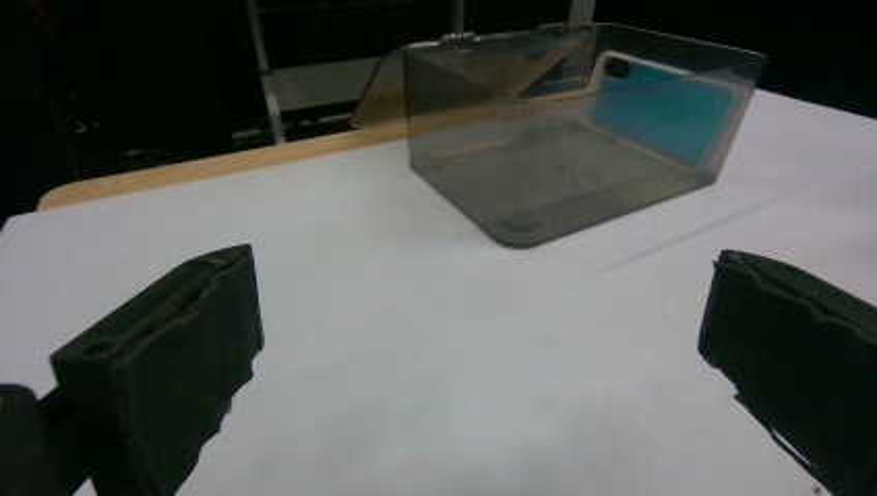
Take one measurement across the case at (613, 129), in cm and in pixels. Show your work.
Physical span ≈ 25.8 cm
Edge pixels: (410, 148), (742, 117)
Span in pixels = √((742 − 410)² + (148 − 117)²) = 333 px
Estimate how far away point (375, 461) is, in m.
0.181
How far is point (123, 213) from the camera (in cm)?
33.9
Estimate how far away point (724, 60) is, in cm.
34.8
